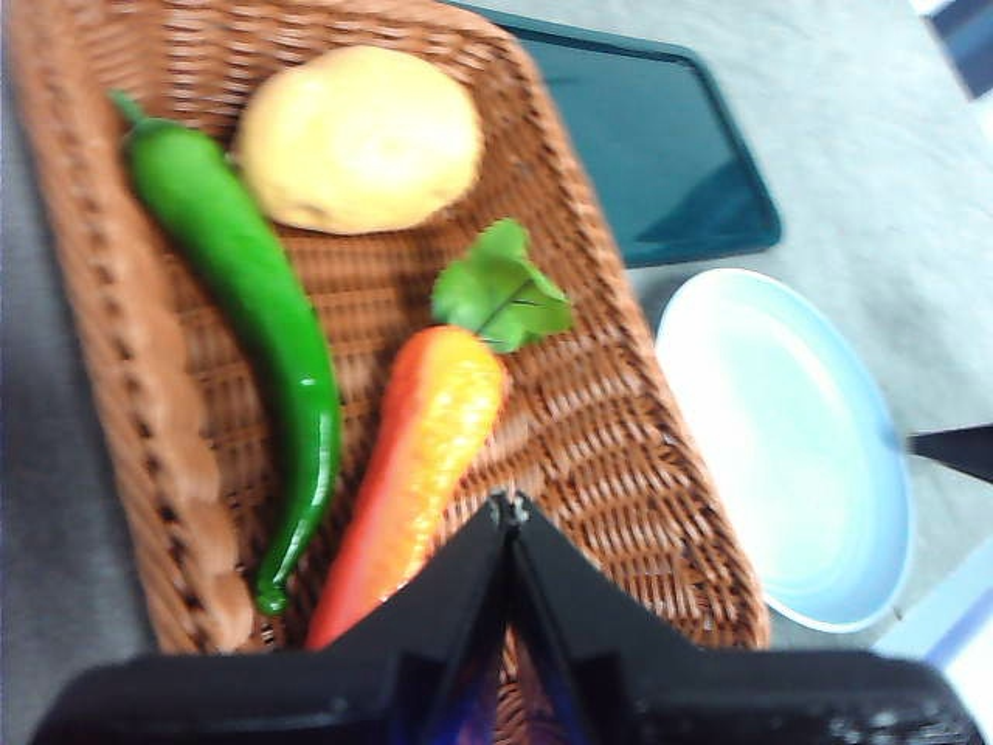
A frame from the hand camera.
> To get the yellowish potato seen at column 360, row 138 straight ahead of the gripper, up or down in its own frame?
Up.
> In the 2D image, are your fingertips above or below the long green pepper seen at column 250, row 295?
Below.
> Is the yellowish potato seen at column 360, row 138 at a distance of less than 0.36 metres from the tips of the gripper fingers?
Yep.
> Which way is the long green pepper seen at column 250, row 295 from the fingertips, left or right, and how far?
Left by 0.08 metres.
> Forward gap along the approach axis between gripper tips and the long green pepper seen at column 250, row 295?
~0.10 metres.
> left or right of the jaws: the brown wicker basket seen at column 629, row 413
Right.
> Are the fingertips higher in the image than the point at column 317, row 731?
Yep.
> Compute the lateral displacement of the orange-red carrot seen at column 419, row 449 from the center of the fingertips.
Left by 0.03 metres.
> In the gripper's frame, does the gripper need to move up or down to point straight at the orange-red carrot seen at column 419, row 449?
Down.
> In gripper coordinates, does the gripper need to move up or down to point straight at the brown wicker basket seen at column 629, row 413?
Down.
